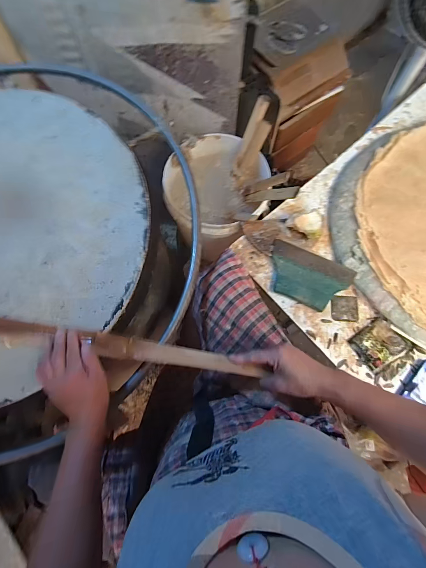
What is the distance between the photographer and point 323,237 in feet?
2.388

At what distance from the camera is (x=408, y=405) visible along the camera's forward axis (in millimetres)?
389

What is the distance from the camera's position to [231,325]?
54.8 centimetres

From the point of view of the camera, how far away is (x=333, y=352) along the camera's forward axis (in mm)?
649

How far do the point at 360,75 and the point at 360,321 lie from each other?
1.765m

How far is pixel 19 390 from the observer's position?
0.469 meters

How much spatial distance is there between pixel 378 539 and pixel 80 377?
0.392 metres

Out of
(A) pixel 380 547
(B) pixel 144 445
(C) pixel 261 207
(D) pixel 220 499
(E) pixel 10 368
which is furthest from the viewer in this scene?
(C) pixel 261 207

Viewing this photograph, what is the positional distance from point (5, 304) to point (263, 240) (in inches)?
21.40

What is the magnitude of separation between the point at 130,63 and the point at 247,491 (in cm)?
96.8

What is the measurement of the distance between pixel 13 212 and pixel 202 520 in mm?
577

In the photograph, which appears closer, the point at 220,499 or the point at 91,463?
the point at 220,499

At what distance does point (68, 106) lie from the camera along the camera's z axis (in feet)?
1.970

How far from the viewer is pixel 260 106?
73.2cm

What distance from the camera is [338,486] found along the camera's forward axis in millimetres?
232

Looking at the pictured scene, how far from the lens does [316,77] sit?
3.572ft

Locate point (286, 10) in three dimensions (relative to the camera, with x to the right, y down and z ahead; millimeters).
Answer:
(291, -1077, 1141)

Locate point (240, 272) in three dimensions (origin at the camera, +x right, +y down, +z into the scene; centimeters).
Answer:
(5.5, -2.3, 58.6)

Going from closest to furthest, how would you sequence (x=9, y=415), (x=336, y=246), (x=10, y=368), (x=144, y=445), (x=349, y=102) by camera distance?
(x=10, y=368)
(x=144, y=445)
(x=336, y=246)
(x=9, y=415)
(x=349, y=102)

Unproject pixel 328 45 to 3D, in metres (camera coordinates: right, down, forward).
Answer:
(0.429, -0.884, 1.074)

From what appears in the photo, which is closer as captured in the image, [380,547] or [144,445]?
[380,547]

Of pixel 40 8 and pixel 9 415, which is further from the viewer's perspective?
pixel 9 415

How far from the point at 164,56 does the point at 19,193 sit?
20.21 inches
